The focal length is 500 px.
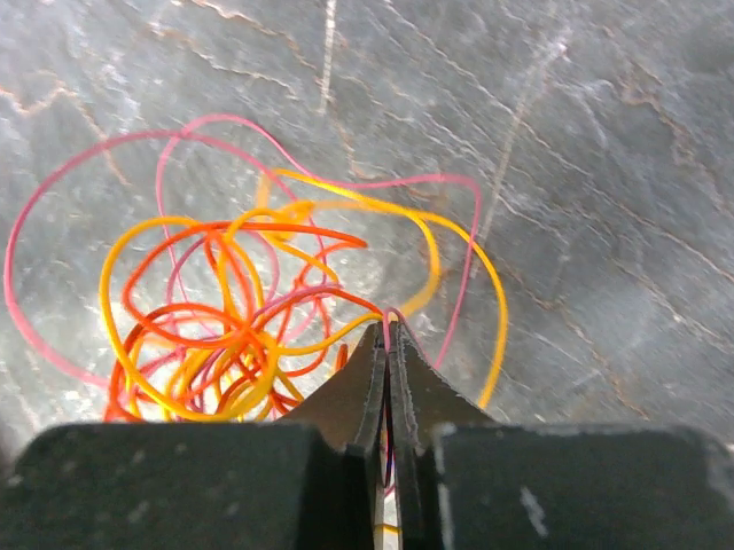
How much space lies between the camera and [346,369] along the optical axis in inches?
4.18

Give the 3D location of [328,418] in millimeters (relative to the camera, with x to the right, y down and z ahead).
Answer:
(-6, 23, 80)

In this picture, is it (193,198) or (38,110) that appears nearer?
(193,198)

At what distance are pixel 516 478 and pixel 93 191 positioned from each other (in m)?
0.285

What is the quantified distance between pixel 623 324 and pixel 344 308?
0.100 m

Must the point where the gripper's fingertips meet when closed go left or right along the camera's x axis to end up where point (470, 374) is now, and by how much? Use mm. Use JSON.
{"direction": "right", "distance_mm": 30}

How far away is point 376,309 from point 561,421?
0.245ft

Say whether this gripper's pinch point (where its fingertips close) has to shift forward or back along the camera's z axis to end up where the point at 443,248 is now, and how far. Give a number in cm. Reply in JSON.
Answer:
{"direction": "forward", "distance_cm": 2.7}

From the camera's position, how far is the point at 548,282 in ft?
0.523

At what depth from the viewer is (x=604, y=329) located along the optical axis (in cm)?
15.2

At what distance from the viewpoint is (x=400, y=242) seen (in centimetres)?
18.4

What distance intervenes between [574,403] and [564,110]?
95 mm

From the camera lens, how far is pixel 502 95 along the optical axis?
166mm

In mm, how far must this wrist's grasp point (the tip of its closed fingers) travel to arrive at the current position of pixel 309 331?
62

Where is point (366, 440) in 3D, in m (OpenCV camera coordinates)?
(0.000, 0.023, 0.067)

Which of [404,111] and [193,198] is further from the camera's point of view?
[193,198]

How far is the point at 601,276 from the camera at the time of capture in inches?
5.98

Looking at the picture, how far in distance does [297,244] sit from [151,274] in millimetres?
86

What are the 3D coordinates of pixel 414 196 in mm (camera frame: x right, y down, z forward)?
(18, -29, 181)

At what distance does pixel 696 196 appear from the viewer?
14.0cm

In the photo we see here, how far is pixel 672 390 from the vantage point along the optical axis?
0.143 metres

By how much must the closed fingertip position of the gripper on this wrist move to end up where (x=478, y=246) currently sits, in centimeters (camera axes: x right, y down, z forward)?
(3.2, -2.7, 2.1)

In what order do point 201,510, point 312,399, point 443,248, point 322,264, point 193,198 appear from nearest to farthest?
point 201,510
point 312,399
point 443,248
point 322,264
point 193,198

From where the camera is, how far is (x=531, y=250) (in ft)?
0.531

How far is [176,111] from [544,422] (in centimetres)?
20.9

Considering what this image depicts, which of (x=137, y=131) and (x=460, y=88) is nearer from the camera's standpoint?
(x=460, y=88)

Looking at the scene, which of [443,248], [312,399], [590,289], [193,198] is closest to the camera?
[312,399]
